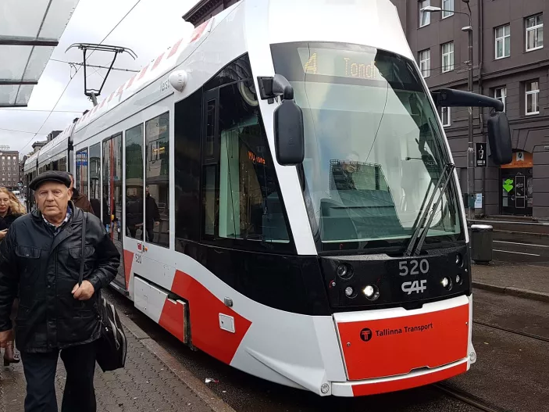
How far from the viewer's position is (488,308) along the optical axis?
8319 mm

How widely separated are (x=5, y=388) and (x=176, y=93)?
3120 millimetres

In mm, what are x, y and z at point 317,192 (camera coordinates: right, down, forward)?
(319, -98, 4166)

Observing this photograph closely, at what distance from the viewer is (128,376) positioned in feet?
16.1

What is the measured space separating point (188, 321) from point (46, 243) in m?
2.39

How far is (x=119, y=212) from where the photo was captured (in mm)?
7833

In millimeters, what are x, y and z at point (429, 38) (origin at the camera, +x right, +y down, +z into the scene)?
(8914, -9633, 32210)

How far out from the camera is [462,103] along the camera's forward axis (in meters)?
5.56

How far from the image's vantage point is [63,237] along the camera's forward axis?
3.27m

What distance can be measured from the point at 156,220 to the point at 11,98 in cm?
734

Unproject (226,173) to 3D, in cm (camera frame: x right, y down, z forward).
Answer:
(-41, -27, 478)

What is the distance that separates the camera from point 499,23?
28.3m

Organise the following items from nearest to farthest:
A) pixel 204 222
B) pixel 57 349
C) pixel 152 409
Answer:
pixel 57 349 → pixel 152 409 → pixel 204 222

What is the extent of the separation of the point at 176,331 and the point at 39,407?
2.37 m

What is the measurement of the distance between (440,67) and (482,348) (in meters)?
27.9

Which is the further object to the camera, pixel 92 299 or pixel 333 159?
pixel 333 159

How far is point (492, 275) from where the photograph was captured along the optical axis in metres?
10.7

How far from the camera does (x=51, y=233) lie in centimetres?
329

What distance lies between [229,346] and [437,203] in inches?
81.7

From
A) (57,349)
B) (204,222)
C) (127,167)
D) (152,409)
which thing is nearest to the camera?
(57,349)

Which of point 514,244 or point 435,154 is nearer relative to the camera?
point 435,154

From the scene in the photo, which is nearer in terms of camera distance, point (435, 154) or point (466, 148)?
point (435, 154)

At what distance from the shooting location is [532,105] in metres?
27.3
